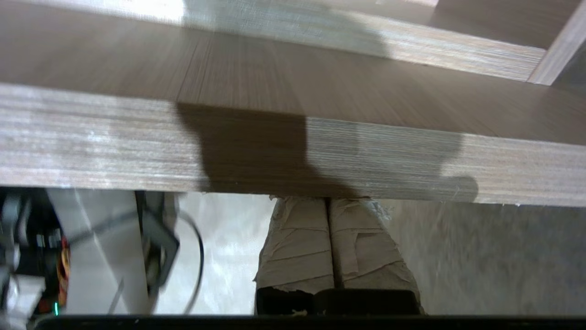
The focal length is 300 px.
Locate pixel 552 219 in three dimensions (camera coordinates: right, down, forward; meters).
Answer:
(0.238, 0.050, 0.271)

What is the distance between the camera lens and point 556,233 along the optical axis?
26.6 cm

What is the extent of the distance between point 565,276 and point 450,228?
0.367ft

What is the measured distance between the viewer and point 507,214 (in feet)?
0.99

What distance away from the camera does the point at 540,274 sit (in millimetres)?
269

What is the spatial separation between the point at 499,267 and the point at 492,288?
0.02 metres

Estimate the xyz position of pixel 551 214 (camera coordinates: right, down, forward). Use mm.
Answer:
(239, 45, 273)

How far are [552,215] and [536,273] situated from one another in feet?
0.19

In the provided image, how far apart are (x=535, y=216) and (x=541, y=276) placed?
55 mm

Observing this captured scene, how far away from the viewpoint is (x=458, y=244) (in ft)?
1.11

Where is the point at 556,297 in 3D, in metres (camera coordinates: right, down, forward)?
(0.229, 0.116, 0.256)

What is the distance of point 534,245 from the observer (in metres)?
0.28

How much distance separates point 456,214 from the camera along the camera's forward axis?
35.1 centimetres

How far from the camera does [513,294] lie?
28.5 centimetres

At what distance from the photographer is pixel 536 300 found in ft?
0.88

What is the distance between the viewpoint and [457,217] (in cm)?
34.9
